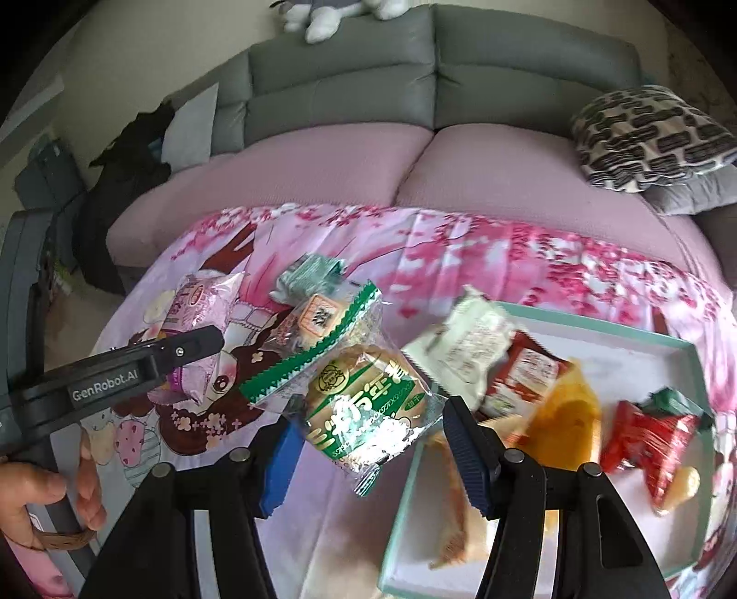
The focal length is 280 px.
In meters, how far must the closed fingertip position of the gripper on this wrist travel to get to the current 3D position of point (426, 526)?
0.110

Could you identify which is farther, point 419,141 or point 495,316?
point 419,141

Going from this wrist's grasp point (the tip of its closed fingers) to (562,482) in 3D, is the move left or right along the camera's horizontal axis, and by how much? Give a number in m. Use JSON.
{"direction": "right", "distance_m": 0.054}

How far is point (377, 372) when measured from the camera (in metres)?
0.104

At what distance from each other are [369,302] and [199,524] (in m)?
0.243

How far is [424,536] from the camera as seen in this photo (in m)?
0.151

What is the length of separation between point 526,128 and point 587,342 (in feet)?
2.474

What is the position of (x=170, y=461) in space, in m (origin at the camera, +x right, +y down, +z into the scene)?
(-0.201, 0.135, 0.203)

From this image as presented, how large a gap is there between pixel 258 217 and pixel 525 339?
421 millimetres

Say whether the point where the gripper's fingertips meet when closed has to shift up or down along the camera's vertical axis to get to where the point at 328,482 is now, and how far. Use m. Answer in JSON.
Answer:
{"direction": "down", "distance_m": 0.081}

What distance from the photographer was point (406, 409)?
10.7cm

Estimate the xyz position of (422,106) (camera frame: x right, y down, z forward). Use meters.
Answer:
(0.157, -0.698, 0.698)

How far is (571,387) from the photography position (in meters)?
0.154

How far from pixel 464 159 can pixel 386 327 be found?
16.44 inches

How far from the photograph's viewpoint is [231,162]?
2.421ft

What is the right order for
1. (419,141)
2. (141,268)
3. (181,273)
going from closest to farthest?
(181,273)
(419,141)
(141,268)

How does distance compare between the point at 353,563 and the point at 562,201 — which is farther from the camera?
the point at 562,201

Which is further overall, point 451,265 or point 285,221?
point 285,221

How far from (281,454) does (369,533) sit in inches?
5.33

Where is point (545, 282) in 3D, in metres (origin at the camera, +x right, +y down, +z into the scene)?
(0.182, -0.045, 0.257)

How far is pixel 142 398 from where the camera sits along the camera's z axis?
0.248 meters

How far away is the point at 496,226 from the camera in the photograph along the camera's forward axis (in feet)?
1.061

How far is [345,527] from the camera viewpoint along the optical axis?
16.4cm

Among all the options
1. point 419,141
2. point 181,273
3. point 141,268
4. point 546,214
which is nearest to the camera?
point 546,214

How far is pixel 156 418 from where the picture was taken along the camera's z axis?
0.233 meters

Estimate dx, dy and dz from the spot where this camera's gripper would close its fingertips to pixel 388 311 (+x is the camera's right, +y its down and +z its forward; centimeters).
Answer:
(1.3, -5.0, 14.1)

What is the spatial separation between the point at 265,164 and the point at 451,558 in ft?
2.765
